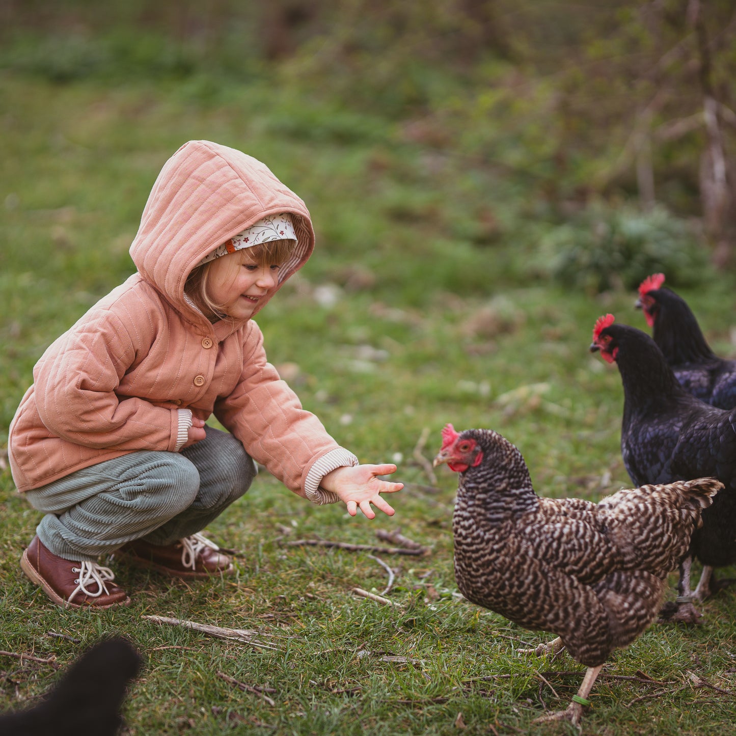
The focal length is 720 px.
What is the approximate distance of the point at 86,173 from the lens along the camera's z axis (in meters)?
8.35

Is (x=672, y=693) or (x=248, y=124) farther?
(x=248, y=124)

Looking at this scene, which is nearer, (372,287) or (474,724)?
(474,724)

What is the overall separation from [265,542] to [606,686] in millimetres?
1595

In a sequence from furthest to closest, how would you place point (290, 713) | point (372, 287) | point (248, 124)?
point (248, 124)
point (372, 287)
point (290, 713)

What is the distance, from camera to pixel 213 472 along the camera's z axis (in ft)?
9.08

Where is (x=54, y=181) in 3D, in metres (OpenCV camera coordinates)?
(-3.49, -2.08, 8.05)

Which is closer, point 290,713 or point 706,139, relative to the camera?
point 290,713

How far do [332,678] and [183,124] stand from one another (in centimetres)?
921

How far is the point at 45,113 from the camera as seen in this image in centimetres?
988

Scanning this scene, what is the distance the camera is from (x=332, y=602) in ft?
9.58

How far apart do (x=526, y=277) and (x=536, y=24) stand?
5851 millimetres

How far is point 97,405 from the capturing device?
7.79 feet

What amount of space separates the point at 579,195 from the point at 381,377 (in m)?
5.23

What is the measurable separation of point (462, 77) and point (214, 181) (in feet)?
35.8

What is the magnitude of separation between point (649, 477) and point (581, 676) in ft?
3.41

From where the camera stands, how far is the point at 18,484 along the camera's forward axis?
8.56 feet

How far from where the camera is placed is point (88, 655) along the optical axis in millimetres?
1692

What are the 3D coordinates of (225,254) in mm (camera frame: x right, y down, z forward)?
(-500, -397, 2533)

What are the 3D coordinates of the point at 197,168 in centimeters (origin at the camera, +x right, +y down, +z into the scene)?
(-59, -69, 248)

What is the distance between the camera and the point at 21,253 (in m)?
6.27

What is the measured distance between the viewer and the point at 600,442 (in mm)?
4574

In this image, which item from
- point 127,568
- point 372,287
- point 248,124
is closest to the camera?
point 127,568
